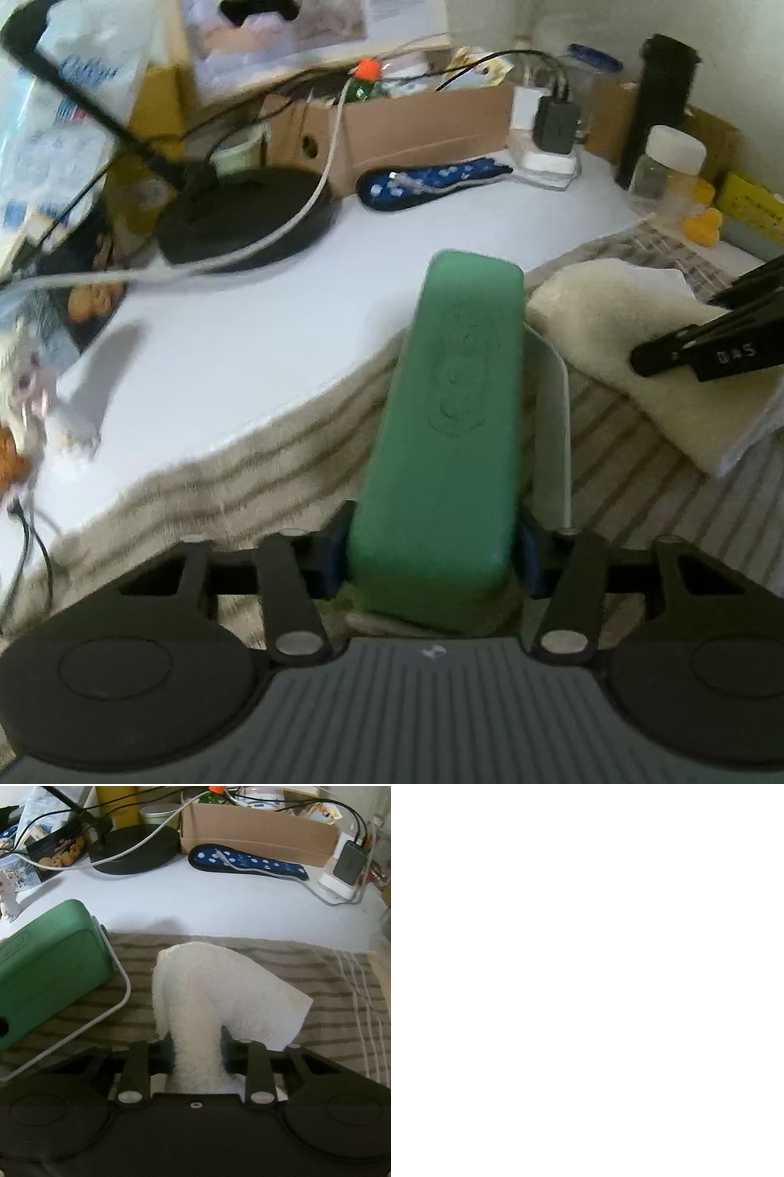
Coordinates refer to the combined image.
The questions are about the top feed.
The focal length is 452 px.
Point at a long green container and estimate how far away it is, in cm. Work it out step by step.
Position in the image: (455, 422)
Endpoints: (380, 423), (521, 457)
Size in the image = sqrt((521 - 380)**2 + (457 - 423)**2) = 145 px
True size ~ 4.5 cm
Depth = focal length * true size / size in the image = 452 * 4.5 / 145 = 14.0 cm
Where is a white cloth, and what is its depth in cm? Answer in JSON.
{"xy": [636, 338], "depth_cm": 23.8}
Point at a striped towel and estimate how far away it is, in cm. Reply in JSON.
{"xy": [244, 477], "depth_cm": 20.9}
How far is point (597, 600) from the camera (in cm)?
6.9
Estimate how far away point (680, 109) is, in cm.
39.5
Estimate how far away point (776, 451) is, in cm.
24.3
